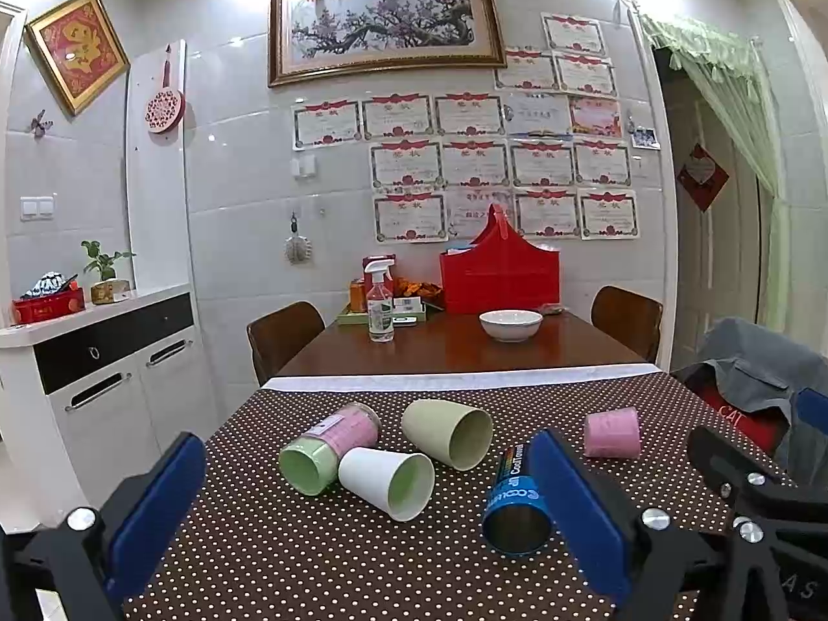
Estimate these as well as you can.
Which object, the white cup located at <388, 481> or the white cabinet, has more distance to the camera?
a) the white cabinet b) the white cup
a)
Which object, the spray bottle or the small pink cup located at <611, 432>, has more distance to the camera?
a) the small pink cup b) the spray bottle
b)
Say which is nearer to the lens: the brown polka-dot tablecloth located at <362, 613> or the pale green cup located at <446, 432>.
a) the brown polka-dot tablecloth b) the pale green cup
a)
Can u tell how long the pale green cup located at <446, 432> is
a) 19.7 cm b) 12.1 cm
b)
